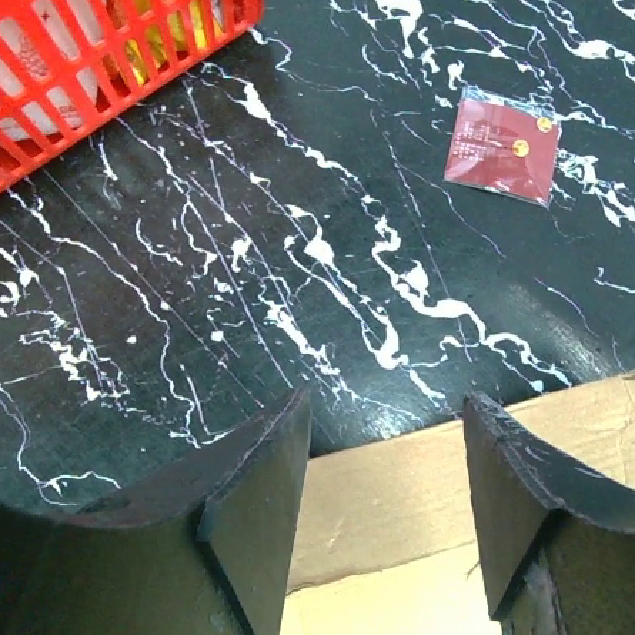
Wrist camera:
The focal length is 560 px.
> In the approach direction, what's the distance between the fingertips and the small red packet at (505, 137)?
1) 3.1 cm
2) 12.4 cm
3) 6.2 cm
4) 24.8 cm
4
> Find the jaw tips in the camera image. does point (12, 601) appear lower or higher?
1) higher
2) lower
2
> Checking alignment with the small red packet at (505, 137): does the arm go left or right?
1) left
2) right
2
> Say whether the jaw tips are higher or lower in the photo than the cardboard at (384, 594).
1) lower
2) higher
2
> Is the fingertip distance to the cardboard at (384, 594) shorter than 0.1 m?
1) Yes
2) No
2
